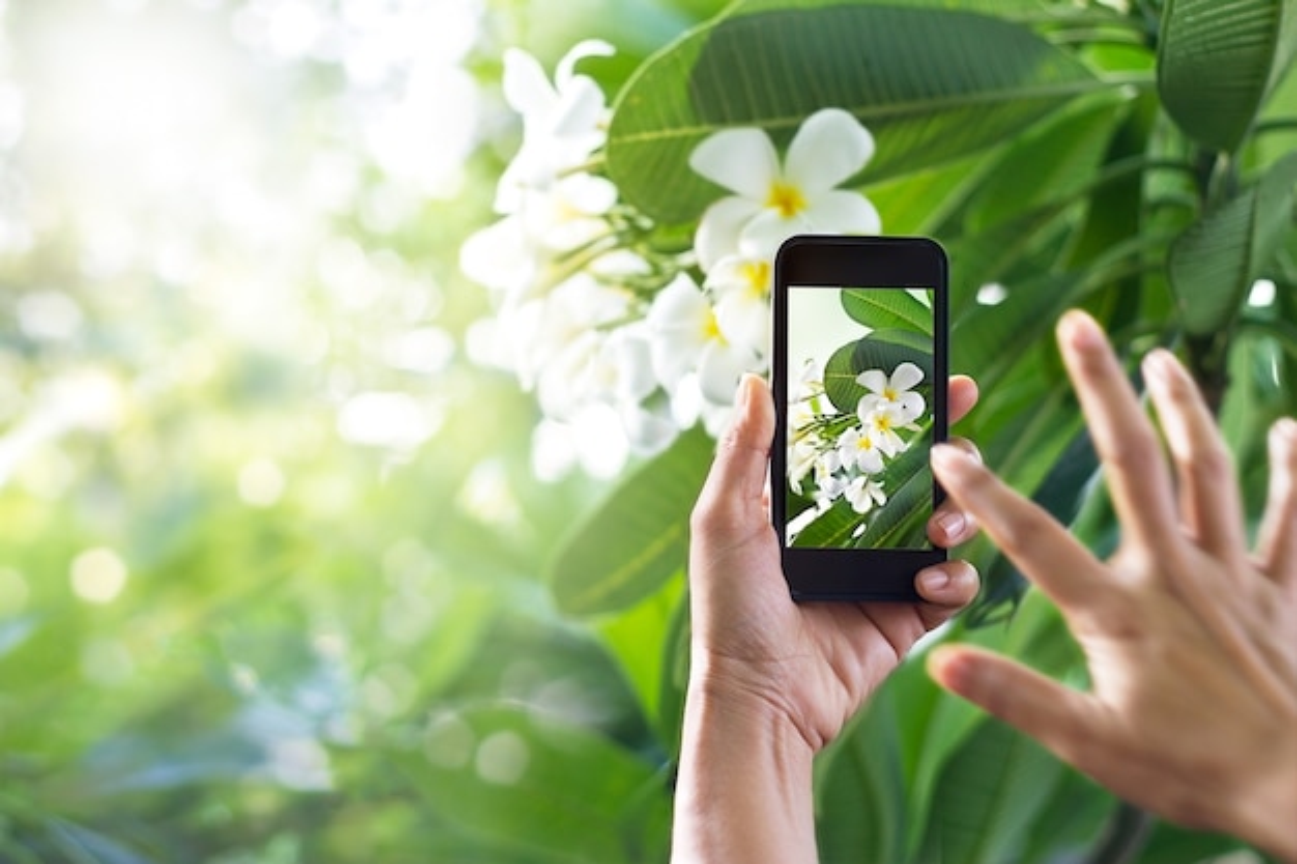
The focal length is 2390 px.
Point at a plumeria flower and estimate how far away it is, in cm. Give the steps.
Location: (784, 187)
Endpoints: (699, 224), (873, 152)
Size in pixels = sqrt((873 - 699)^2 + (224 - 152)^2) = 188 px
Real size: about 7.5 cm
Depth = focal length * real size / size in pixels = 2390 * 7.5 / 188 = 95.3 cm
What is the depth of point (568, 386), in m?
1.01
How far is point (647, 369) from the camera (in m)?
0.97
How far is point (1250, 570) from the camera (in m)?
0.70
